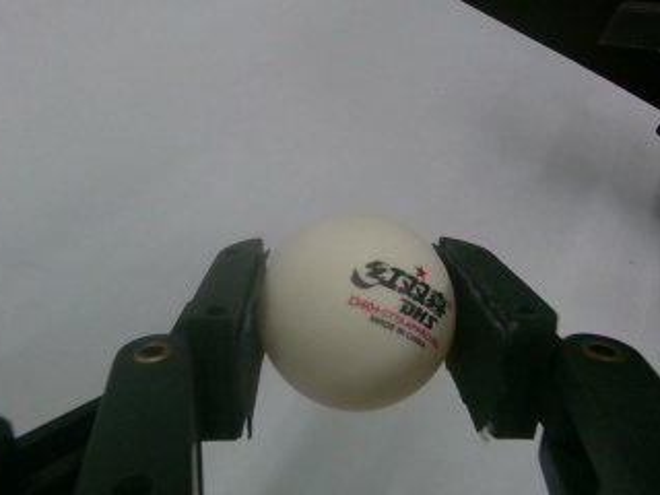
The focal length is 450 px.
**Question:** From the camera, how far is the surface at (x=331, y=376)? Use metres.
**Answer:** 0.072 metres.

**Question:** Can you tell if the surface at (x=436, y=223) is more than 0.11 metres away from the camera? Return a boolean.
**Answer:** True

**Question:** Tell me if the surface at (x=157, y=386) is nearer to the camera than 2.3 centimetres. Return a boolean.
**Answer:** False

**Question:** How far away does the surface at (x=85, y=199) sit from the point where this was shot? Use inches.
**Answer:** 8.5 inches.

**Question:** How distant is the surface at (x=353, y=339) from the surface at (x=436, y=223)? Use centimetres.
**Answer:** 21.4 centimetres.

